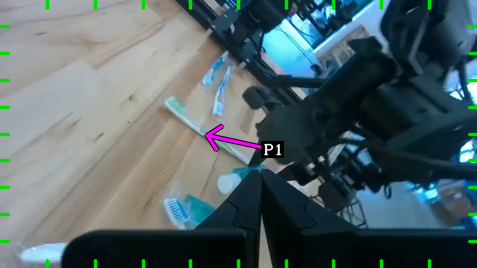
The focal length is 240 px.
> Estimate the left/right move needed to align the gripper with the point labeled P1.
left: 6.2 centimeters
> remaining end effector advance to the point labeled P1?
26.1 centimeters
